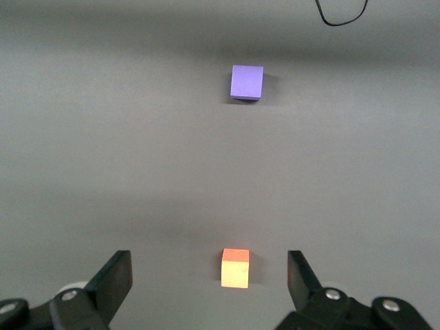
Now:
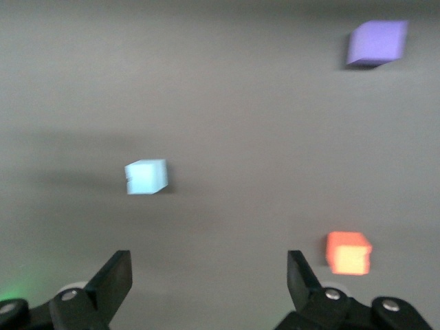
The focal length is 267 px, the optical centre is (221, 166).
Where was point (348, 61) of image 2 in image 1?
[230, 96]
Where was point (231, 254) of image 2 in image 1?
[137, 269]
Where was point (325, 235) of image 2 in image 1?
[219, 252]
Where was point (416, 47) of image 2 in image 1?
[287, 87]
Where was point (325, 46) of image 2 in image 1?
[212, 83]
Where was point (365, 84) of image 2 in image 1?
[247, 116]
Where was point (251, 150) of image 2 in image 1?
[151, 172]
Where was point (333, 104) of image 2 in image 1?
[220, 133]
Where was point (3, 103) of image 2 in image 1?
out of view
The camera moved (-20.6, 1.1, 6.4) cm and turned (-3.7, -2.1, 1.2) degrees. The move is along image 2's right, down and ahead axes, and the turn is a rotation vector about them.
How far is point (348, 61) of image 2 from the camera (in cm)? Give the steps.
Same point in image 1: (230, 96)
Lens distortion: small
Corrected for the turn = (230, 96) rotated by (3.7, 2.1, -1.2) degrees = (238, 77)
Shift in x = 238 - 348 = -110 px
Pixels from centre = 238 - 221 = 17 px
Depth = (focal length × move right - pixels from centre × move ahead) / shift = (267 × (-20.6) - 17 × 6.4) / (-110) = (-5500.2 - 108.8) / (-110) = -5609 / (-110) = 51.0 cm
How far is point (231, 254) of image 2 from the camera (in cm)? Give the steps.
Same point in image 1: (137, 269)
Lens distortion: small
Corrected for the turn = (137, 269) rotated by (3.7, 2.1, -1.2) degrees = (151, 250)
Shift in x = 151 - 231 = -80 px
Pixels from centre = 151 - 221 = -70 px
Depth = (focal length × move right - pixels from centre × move ahead) / shift = (267 × (-20.6) - (-70) × 6.4) / (-80) = (-5500.2 - (-448)) / (-80) = -5052.2 / (-80) = 63.2 cm
